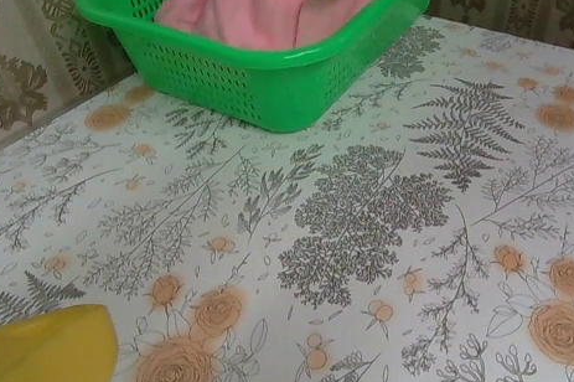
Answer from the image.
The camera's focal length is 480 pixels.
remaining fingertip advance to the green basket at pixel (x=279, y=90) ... 27.8 cm
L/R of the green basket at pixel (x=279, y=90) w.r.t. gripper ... Left
